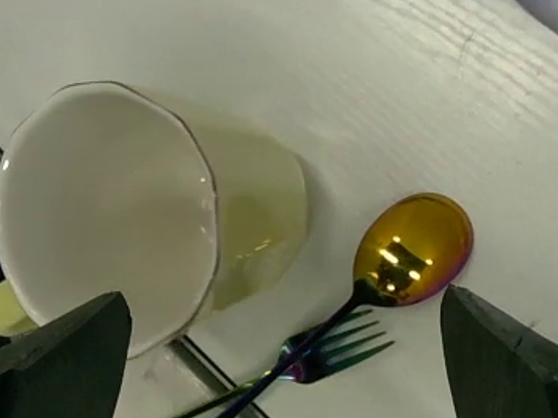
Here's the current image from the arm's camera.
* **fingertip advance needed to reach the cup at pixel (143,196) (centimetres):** 8.3
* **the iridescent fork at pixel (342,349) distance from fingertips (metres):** 0.133
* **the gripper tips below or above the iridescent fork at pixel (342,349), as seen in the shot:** above
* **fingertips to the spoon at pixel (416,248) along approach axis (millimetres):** 74
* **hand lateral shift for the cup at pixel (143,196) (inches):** left: 2.3
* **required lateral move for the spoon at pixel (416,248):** right
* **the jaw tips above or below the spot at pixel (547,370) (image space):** above
